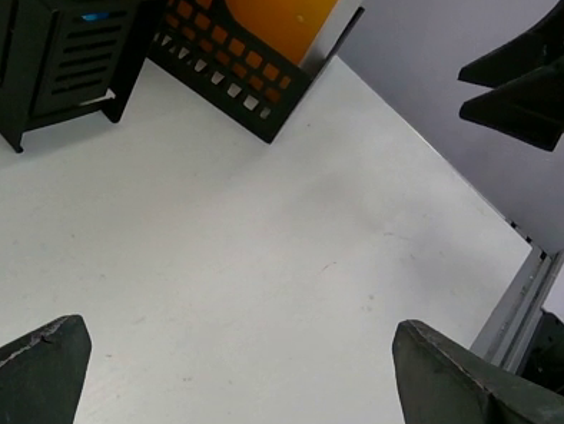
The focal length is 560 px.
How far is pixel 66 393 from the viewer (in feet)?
0.429

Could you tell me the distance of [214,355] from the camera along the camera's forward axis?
1.327 ft

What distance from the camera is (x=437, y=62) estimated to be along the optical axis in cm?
83.1

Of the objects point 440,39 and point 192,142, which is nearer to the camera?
point 192,142

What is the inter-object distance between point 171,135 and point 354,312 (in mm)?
239

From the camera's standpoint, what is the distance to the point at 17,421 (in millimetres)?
104

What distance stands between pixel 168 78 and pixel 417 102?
419 mm

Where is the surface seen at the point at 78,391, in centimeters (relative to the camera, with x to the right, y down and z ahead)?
(-5.4, 4.7, 14.1)

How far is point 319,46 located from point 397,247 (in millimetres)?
222

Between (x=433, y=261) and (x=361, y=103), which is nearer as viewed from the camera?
(x=433, y=261)

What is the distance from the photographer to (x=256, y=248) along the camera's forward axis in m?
0.501

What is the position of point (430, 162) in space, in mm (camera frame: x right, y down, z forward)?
(199, -65, 776)

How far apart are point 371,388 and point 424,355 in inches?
14.34

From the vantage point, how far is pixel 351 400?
0.444 m

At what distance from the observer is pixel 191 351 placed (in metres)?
0.398

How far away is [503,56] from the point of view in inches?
21.20

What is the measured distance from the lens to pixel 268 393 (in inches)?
16.05

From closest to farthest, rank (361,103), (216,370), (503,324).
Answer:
1. (216,370)
2. (503,324)
3. (361,103)

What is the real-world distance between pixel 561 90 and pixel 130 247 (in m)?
0.351

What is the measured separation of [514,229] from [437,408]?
764 mm

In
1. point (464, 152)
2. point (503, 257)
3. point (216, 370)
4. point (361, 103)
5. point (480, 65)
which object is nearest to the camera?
point (216, 370)

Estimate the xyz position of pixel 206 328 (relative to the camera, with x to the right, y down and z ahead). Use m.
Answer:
(-0.057, 0.088, 0.417)
